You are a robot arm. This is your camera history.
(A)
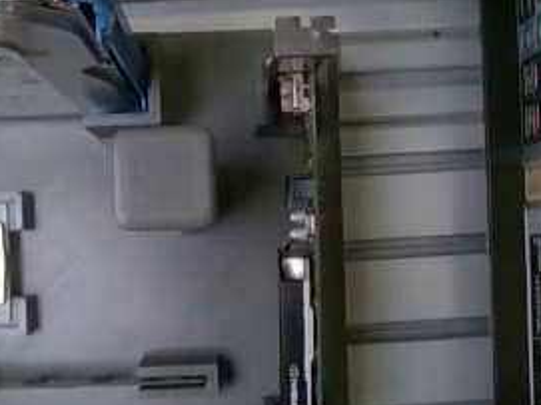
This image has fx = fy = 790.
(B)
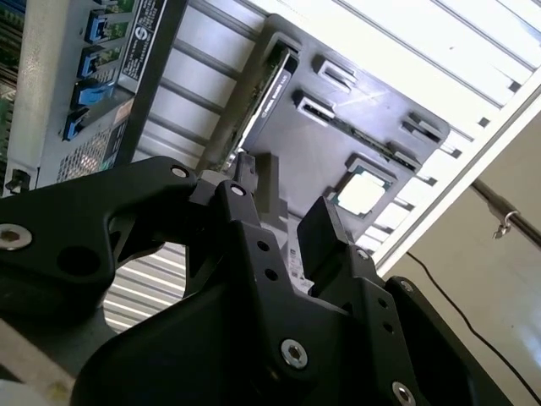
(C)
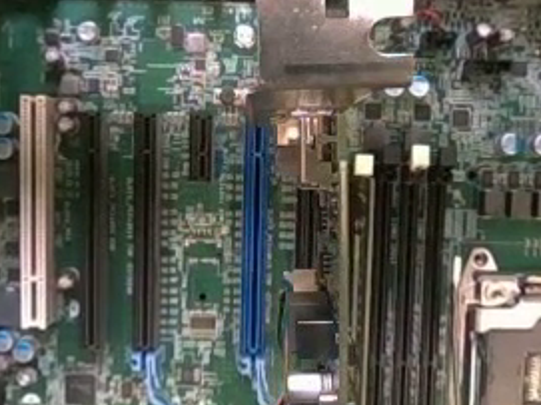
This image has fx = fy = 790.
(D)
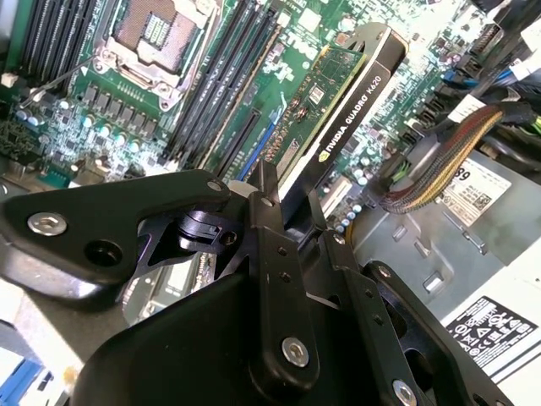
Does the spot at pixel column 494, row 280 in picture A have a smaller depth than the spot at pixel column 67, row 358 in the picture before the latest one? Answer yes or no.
No.
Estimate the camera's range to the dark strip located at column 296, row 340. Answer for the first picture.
0.288 meters.
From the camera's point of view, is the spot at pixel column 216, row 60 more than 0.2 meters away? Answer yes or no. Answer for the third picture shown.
Yes.
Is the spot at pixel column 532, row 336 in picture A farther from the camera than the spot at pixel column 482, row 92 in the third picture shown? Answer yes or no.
Yes.
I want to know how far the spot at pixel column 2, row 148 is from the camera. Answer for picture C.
0.289 meters.
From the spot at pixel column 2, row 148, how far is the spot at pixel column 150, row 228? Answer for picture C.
0.062 meters.
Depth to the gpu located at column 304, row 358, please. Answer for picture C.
0.165 meters.
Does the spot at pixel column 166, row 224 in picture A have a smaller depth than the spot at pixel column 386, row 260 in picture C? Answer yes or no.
Yes.
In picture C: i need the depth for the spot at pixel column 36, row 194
0.286 meters.
